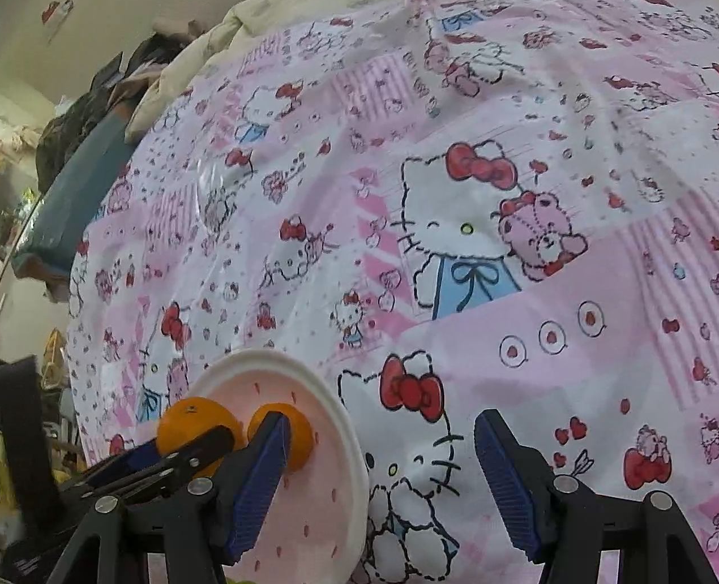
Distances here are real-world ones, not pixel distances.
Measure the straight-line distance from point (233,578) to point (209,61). 89.5 cm
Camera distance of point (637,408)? 12.3 cm
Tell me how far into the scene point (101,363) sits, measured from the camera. 36.1 cm
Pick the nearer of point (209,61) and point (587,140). Point (587,140)
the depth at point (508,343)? 16.8 cm
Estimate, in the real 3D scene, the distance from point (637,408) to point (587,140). 15.9 cm
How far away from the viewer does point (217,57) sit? 62.2 cm
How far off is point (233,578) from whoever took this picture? 18.0 cm
